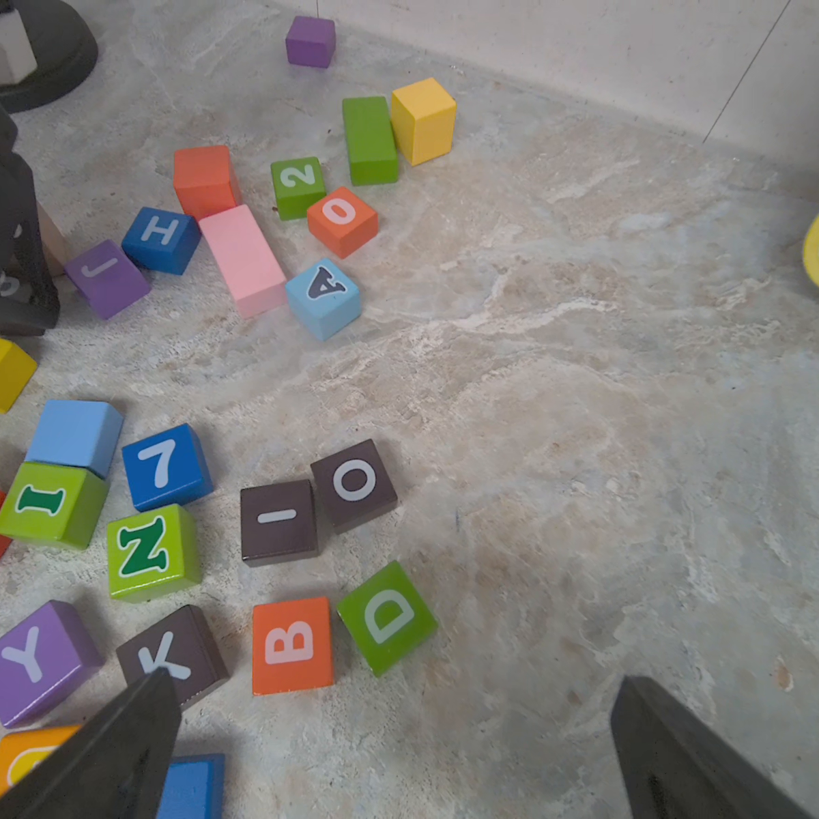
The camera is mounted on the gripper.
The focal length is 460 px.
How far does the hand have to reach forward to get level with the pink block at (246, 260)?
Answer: 20.3 centimetres
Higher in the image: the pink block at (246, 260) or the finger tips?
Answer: The pink block at (246, 260)
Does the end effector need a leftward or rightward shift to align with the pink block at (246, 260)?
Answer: Left
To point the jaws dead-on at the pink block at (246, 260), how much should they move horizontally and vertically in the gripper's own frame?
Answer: Left 8.3 centimetres, then up 5.5 centimetres
